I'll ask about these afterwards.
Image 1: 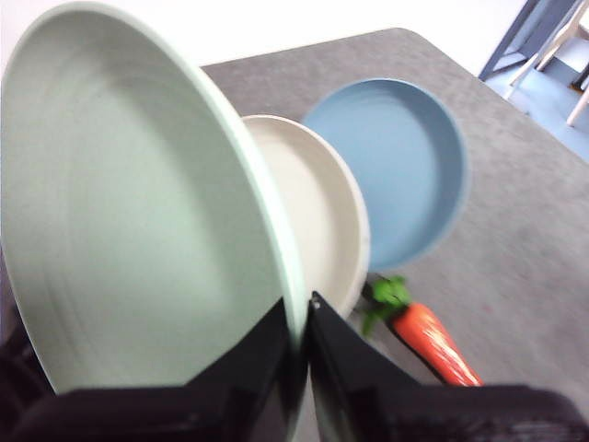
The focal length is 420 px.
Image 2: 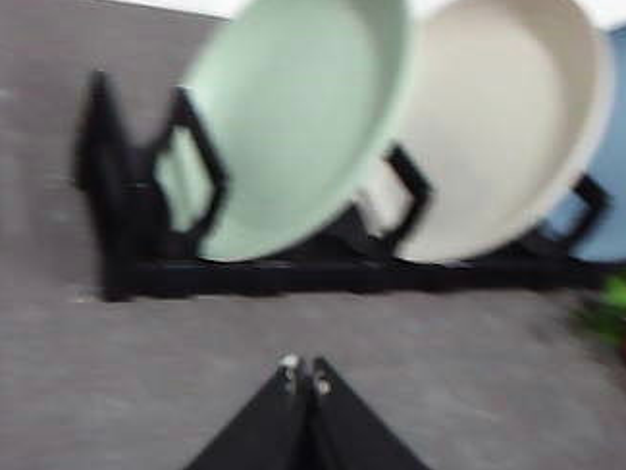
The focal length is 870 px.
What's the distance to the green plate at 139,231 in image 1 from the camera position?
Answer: 18.3cm
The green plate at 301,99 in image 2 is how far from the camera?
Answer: 53.5cm
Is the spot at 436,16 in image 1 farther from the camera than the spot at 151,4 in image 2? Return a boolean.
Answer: True
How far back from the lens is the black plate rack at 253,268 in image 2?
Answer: 50.5cm
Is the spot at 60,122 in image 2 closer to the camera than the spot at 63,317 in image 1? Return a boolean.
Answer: False
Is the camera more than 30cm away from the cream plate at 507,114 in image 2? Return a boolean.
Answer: True
